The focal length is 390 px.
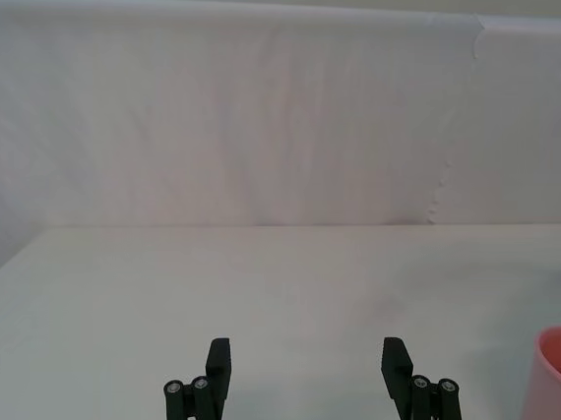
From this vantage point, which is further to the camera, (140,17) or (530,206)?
(530,206)

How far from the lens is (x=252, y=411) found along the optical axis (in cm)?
30.0

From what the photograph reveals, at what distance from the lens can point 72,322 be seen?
39.2 cm

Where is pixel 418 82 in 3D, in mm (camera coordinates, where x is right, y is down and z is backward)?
(188, -174, -531)

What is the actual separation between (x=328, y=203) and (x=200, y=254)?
0.689 feet

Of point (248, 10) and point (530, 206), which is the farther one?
point (530, 206)

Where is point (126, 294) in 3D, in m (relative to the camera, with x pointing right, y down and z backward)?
(-0.172, 0.095, -0.435)

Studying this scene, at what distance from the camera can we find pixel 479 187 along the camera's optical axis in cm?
61.1

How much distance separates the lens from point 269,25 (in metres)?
0.486

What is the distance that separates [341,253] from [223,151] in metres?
0.218

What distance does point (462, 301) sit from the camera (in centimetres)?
44.3

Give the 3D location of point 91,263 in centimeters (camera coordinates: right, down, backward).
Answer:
(-24.1, 6.8, -49.6)

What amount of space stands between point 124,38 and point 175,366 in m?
0.387

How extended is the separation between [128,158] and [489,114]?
1.707 ft

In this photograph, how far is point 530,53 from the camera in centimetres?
52.6

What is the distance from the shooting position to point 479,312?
42.4cm

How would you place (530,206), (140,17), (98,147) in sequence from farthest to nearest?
1. (530,206)
2. (98,147)
3. (140,17)

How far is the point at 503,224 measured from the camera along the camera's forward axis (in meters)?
0.642

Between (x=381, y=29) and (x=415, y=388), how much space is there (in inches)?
18.55

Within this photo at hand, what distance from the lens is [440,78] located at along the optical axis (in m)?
0.531

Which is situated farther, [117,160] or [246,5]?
[117,160]

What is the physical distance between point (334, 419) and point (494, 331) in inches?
8.24

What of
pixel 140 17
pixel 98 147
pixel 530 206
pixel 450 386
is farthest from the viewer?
pixel 530 206
